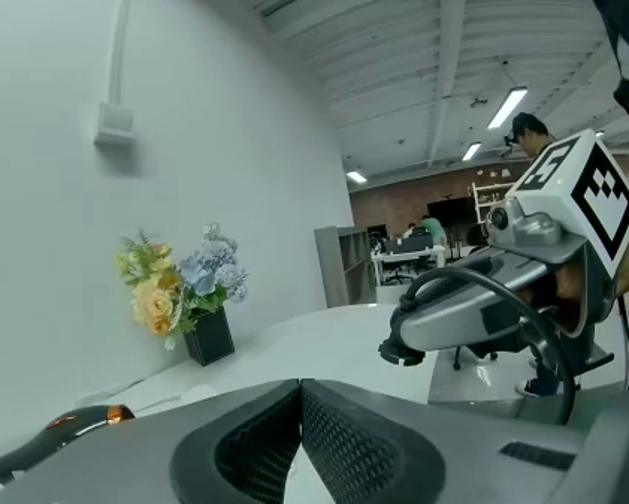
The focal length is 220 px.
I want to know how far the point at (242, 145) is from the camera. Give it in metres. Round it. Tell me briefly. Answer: From the viewpoint of this photo, the point at (242, 145) is 0.86 m away.
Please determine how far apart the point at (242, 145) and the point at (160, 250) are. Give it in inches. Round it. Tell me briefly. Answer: The point at (242, 145) and the point at (160, 250) are 26 in apart.
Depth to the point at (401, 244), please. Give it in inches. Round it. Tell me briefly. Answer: Measured from the camera, the point at (401, 244) is 161 in away.
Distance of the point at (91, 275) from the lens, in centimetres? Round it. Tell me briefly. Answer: The distance between the lens and the point at (91, 275) is 33 cm.
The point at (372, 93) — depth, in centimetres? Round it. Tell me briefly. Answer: The distance between the lens and the point at (372, 93) is 276 cm.
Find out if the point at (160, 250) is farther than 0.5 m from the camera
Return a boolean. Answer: false
